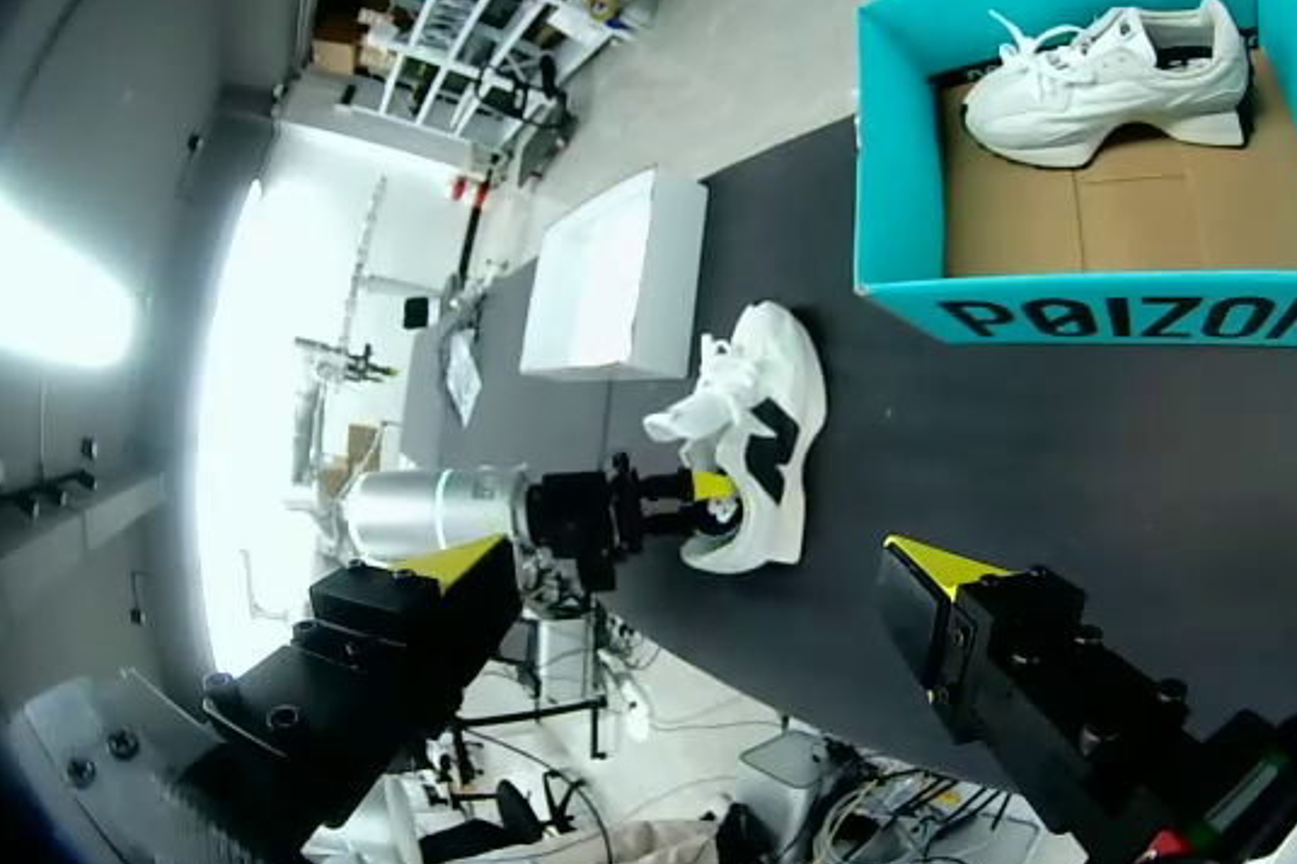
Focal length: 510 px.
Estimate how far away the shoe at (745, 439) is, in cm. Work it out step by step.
Actual span: about 23.9 cm
Edge pixels: (717, 343), (780, 559)
Span in pixels = sqrt((780 - 717)^2 + (559 - 343)^2) = 225 px
Distance from the camera = focal length * actual span / span in pixels = 510 * 23.9 / 225 = 54.2 cm
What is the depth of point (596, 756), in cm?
187.8
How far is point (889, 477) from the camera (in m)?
0.456
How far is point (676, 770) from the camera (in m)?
1.579
